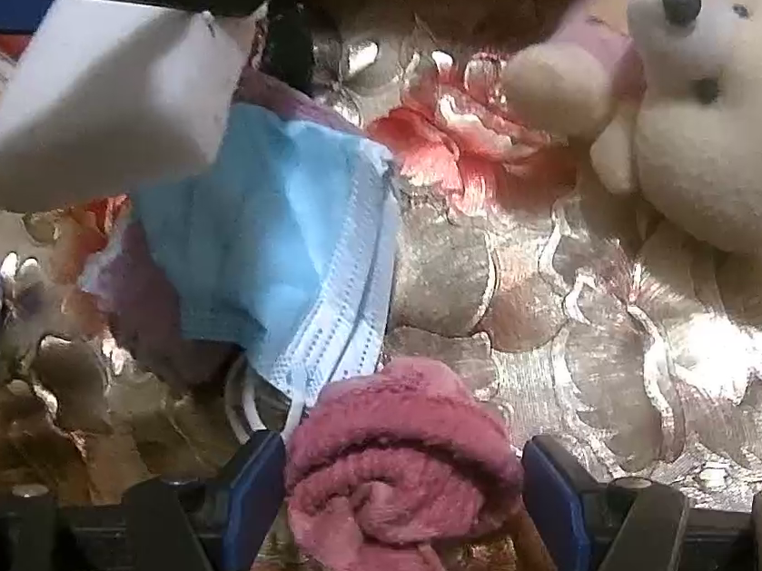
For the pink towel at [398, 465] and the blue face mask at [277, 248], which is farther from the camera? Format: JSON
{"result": "blue face mask"}

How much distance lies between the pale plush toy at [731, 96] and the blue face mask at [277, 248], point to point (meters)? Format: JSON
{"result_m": 0.124}

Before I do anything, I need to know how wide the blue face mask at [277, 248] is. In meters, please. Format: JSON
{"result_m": 0.079}

